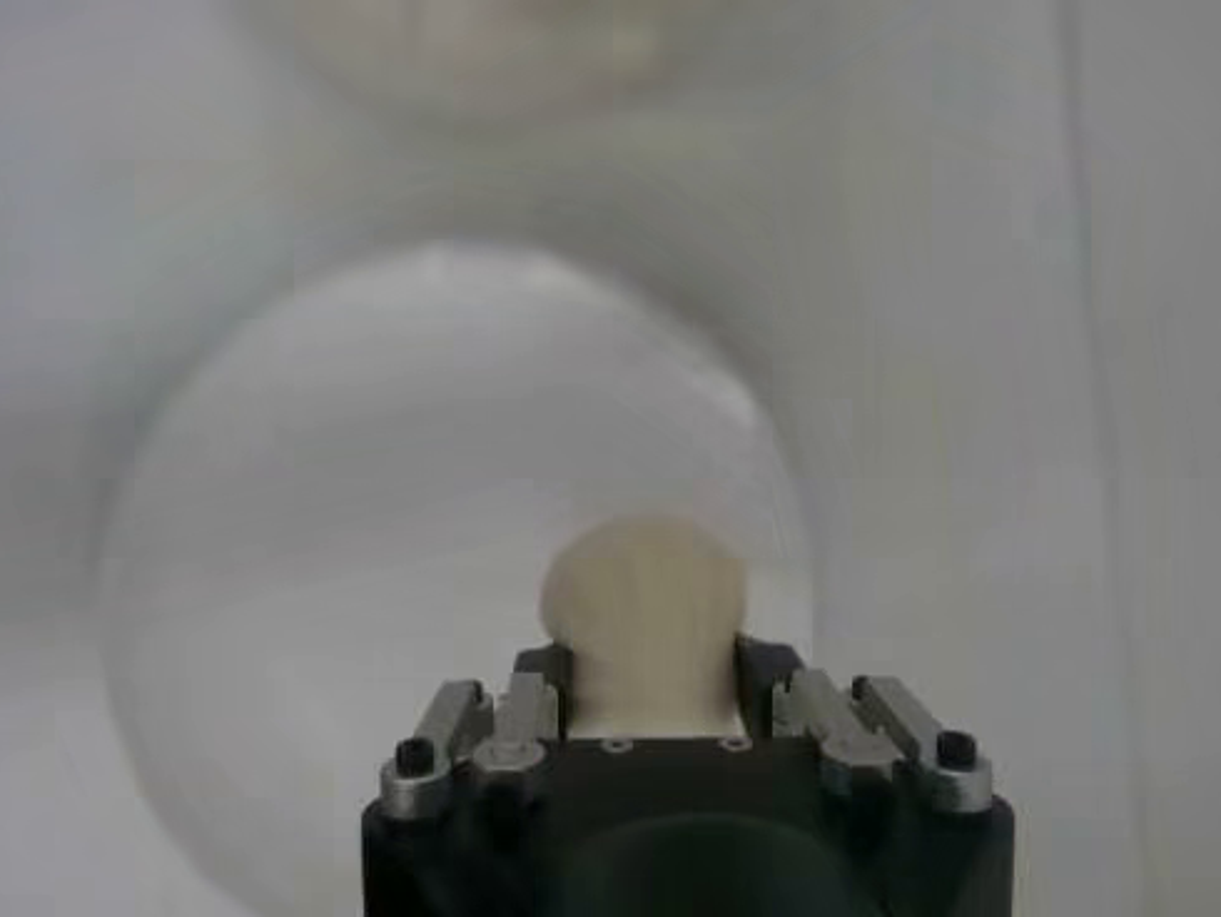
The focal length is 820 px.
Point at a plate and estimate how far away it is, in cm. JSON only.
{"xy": [367, 524], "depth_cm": 37.2}
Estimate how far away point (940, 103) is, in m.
0.456
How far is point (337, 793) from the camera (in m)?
0.366
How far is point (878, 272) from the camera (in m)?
0.443
